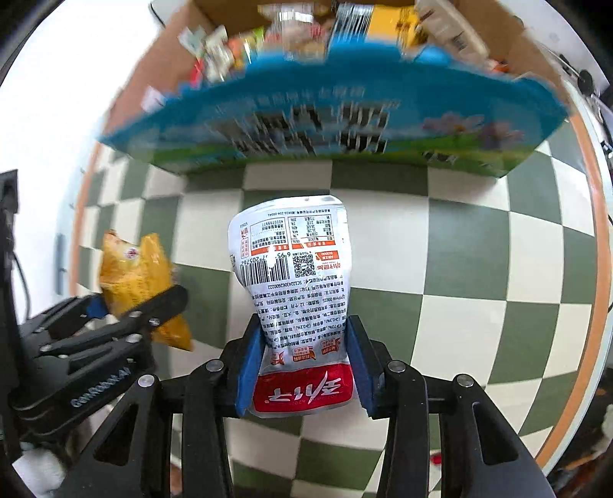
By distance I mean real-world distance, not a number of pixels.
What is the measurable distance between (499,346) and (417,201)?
0.509 feet

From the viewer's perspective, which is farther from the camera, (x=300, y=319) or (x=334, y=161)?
(x=334, y=161)

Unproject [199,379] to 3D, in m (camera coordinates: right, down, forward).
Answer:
(-0.037, 0.042, 0.069)

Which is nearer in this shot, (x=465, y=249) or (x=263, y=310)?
(x=263, y=310)

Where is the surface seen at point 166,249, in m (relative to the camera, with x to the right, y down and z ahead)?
(-0.164, -0.012, 0.247)

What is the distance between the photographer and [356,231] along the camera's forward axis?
7.57 inches

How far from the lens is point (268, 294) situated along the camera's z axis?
0.358ft

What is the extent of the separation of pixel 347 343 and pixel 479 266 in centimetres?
14.3

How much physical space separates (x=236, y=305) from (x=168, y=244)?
4.58 inches

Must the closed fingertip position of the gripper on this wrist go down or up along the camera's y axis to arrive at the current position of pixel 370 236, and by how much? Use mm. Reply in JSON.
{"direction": "up", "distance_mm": 56}

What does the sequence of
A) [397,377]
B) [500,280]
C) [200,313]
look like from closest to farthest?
[397,377] → [500,280] → [200,313]

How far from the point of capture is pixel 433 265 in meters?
0.17

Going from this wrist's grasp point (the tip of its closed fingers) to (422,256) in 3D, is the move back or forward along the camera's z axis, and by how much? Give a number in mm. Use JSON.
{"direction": "forward", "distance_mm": 48}

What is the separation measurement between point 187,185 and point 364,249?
0.21 m

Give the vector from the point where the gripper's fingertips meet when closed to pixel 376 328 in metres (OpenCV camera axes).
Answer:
(0.058, 0.021, 0.055)

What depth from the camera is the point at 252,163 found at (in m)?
0.21

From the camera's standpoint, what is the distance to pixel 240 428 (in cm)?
21.1

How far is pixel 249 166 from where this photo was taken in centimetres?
22.2

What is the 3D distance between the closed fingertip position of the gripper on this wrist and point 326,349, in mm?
22

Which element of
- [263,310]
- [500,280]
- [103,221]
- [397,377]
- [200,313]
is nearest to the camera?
[397,377]

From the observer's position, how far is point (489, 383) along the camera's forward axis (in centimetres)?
14.9

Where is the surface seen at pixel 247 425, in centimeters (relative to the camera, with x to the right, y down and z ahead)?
(-6.3, 18.3, 20.9)

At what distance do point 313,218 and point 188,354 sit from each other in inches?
8.78

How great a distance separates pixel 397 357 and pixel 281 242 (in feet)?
0.47

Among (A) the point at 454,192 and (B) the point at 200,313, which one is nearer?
(A) the point at 454,192

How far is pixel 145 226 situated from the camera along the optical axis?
0.861ft

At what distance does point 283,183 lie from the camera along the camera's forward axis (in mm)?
210
